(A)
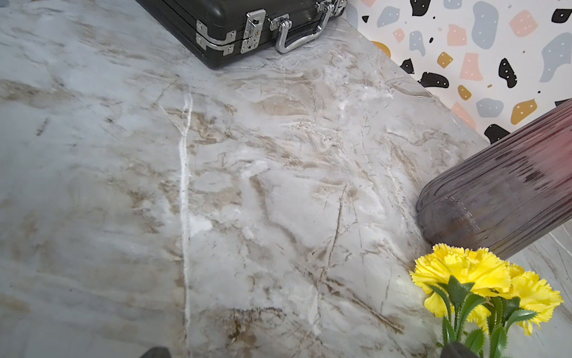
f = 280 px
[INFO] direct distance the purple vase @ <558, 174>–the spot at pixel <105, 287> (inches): 13
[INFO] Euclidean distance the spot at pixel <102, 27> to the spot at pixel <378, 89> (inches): 13
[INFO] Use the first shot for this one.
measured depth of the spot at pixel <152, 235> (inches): 8
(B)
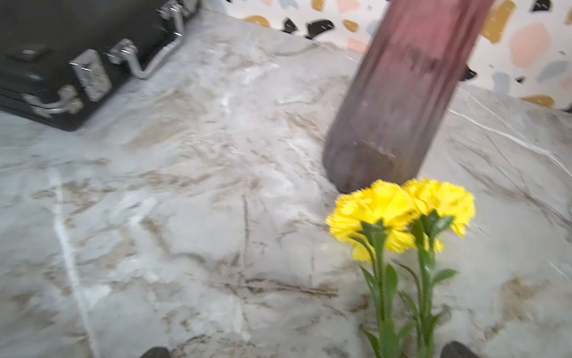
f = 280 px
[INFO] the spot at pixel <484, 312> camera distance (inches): 9
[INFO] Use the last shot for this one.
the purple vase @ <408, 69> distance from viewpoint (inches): 8
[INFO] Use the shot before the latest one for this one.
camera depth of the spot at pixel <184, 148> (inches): 10
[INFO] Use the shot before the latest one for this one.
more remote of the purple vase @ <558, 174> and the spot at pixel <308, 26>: spot at pixel <308, 26>
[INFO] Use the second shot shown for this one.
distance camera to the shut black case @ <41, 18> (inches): 12
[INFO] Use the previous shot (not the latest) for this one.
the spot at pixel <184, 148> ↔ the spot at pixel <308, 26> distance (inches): 10
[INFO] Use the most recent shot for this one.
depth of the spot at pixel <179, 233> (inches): 10
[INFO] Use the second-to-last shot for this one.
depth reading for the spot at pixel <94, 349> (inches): 6
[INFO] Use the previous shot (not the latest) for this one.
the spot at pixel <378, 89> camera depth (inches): 16
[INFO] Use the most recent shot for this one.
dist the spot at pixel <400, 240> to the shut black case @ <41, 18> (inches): 16
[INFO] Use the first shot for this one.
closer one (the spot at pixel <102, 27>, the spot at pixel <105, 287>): spot at pixel <105, 287>
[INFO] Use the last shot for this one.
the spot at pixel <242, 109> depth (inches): 14
